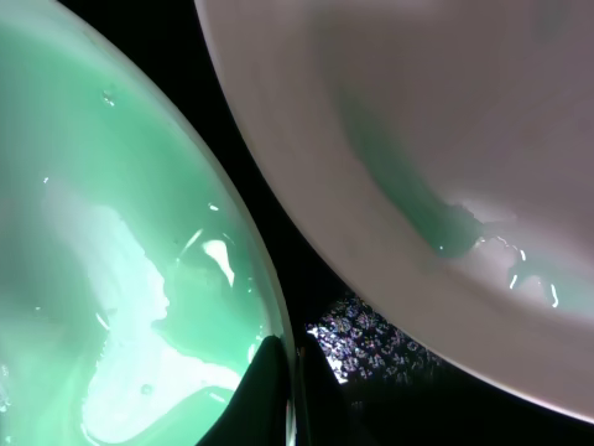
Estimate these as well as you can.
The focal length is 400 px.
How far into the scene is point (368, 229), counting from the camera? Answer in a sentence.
I'd say 9.1 centimetres.

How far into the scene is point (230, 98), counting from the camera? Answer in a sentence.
I'd say 8.5 centimetres.

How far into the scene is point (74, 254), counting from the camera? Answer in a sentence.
I'd say 11.3 centimetres.

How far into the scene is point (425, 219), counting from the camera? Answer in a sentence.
I'd say 9.2 centimetres.

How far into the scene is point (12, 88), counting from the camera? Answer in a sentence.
I'd say 9.9 centimetres.

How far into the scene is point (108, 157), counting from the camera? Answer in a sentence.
I'd say 10.0 centimetres.

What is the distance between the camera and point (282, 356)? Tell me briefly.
Approximately 8.2 centimetres.

